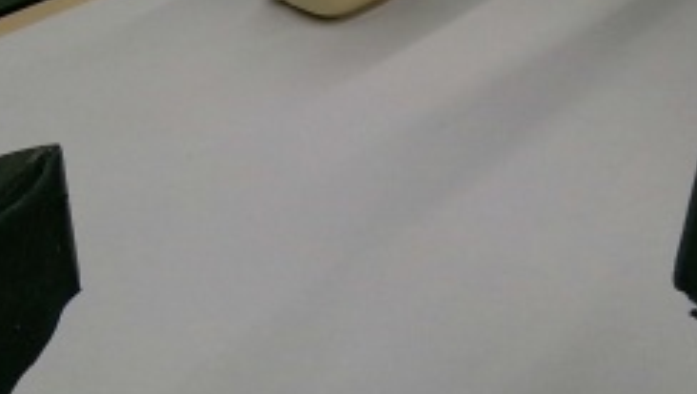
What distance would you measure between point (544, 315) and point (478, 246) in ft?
0.110

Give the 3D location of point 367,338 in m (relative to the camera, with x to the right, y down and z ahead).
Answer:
(0.006, 0.043, 0.194)

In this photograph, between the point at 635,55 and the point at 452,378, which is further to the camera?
the point at 635,55

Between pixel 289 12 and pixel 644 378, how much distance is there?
0.929 feet

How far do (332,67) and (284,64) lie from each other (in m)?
0.027

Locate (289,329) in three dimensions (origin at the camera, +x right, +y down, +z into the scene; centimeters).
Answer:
(-1.9, 4.2, 20.0)

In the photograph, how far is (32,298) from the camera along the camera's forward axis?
3.16 inches

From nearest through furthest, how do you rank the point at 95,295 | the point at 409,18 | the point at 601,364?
1. the point at 601,364
2. the point at 95,295
3. the point at 409,18

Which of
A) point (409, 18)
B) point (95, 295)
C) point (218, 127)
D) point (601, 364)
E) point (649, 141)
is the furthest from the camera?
point (409, 18)

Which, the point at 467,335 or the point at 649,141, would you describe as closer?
the point at 467,335

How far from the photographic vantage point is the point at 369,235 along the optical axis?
227 millimetres

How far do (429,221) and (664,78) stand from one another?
5.36 inches

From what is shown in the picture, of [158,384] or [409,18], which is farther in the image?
[409,18]

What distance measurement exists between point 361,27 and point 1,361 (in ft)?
0.986

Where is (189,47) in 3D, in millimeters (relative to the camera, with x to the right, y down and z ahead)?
(-93, -88, 356)

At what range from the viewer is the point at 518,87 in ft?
0.936

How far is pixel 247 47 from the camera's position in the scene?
347mm

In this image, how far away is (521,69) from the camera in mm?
296

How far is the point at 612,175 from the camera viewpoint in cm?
23.5

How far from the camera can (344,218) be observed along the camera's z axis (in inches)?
9.27

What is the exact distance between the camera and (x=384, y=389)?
0.592 feet

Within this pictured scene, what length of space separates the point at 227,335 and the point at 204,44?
0.693ft

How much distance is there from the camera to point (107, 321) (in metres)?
0.211
